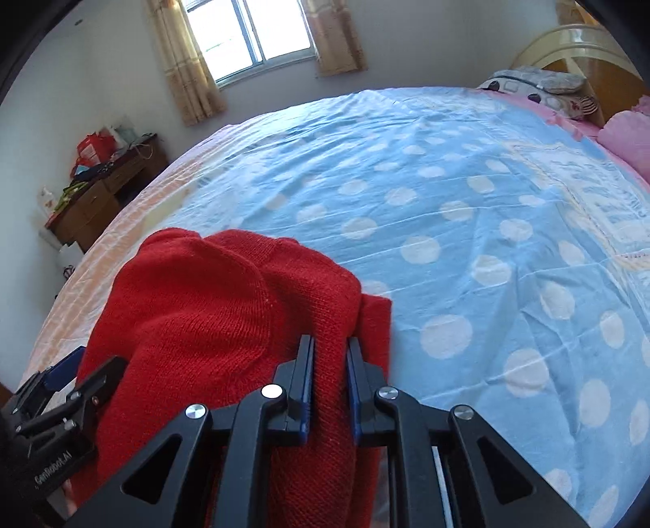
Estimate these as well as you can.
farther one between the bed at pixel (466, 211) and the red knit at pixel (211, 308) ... bed
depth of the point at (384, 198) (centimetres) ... 23
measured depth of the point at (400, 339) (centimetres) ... 13
